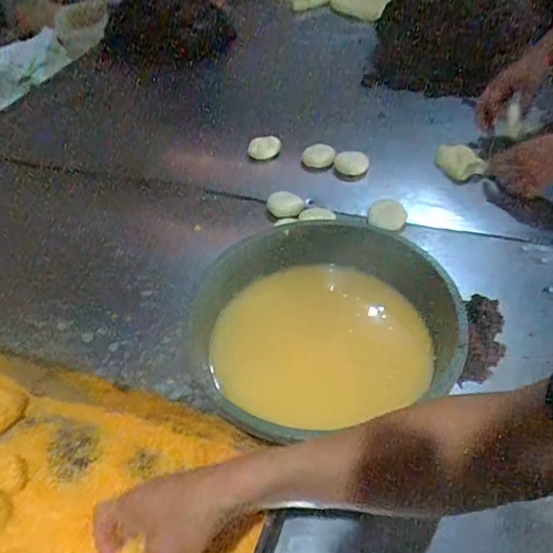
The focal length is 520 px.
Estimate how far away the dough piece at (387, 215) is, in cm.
84.0
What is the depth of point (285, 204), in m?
0.83
